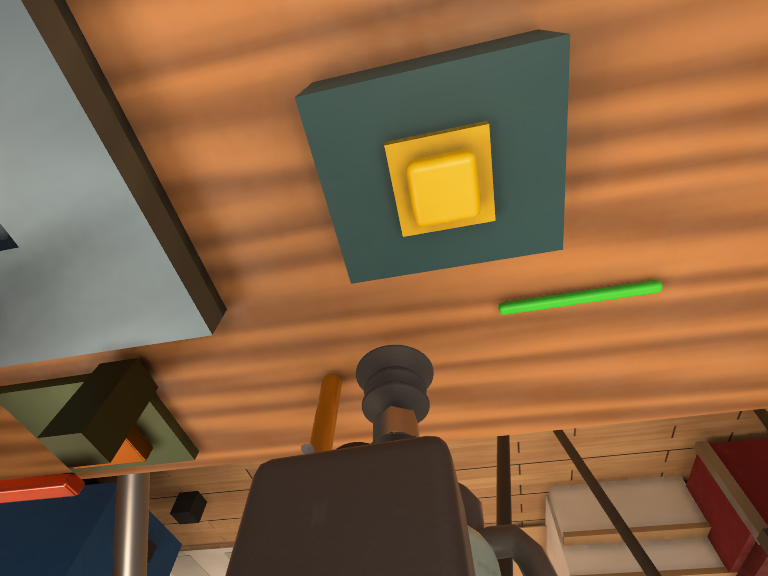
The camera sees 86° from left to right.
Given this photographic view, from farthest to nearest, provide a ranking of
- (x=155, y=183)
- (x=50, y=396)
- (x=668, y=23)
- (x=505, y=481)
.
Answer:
(x=505, y=481), (x=50, y=396), (x=155, y=183), (x=668, y=23)

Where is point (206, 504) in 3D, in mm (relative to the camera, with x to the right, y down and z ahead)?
(-877, 1069, 2042)

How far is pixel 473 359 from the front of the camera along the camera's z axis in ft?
1.291

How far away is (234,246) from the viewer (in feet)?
1.091

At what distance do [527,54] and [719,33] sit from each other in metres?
0.137

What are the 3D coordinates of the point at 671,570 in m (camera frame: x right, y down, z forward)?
(1.099, 1.080, 1.580)

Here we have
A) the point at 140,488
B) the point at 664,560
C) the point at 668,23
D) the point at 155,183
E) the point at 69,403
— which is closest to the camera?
the point at 668,23

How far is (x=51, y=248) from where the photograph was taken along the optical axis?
298 mm

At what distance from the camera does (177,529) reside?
7.191ft

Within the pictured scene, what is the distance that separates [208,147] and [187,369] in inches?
9.05

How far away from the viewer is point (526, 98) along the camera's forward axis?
0.215m

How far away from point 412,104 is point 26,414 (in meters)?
0.509

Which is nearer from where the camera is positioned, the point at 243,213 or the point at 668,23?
the point at 668,23

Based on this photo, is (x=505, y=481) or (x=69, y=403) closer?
(x=69, y=403)

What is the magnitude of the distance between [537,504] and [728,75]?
2119 mm

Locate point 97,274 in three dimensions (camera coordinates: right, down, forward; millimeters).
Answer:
(-214, -10, 309)

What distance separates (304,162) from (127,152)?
0.379 feet

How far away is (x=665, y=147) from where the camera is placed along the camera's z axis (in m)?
0.280

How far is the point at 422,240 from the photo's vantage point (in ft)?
0.863

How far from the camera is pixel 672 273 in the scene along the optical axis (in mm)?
335

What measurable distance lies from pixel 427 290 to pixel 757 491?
178.9cm

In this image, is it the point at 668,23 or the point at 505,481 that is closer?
the point at 668,23

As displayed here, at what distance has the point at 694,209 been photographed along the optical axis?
30.4 centimetres
